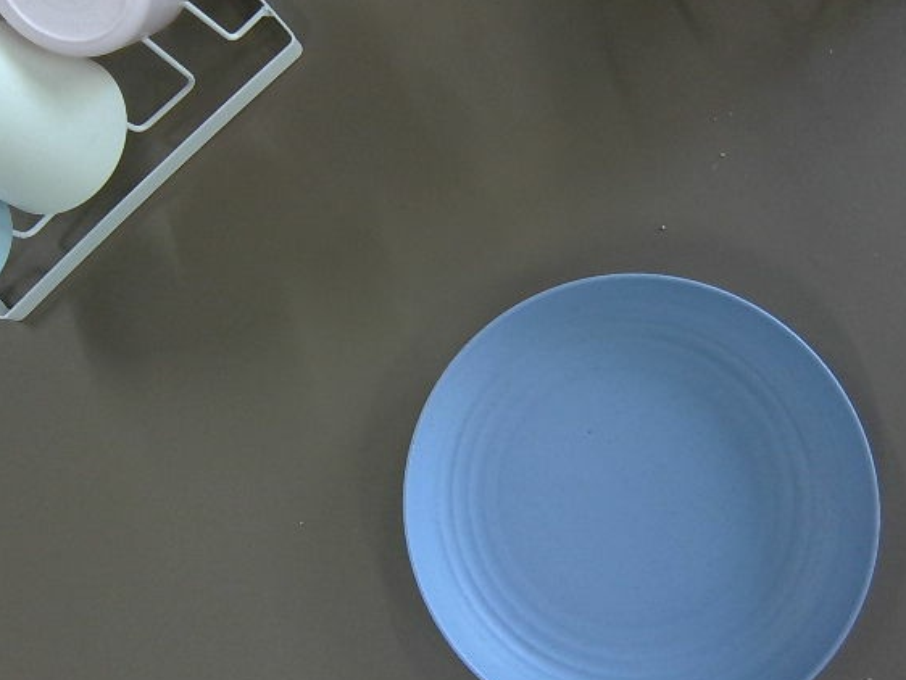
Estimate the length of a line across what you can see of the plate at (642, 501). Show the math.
True span ≈ 23.0 cm
Opposite edges: (405, 494), (877, 494)
Span in the image = 877 - 405 = 472 px
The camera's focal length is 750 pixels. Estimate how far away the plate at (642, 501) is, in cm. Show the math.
Depth = focal length × true span / span in the image = 750 × 23.0 / 472 = 36.5 cm
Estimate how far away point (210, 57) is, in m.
0.424
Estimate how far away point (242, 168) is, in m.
0.420
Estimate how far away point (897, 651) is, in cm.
37.1
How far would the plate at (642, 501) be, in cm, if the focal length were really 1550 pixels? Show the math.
Depth = focal length × true span / span in the image = 1550 × 23.0 / 472 = 75.5 cm
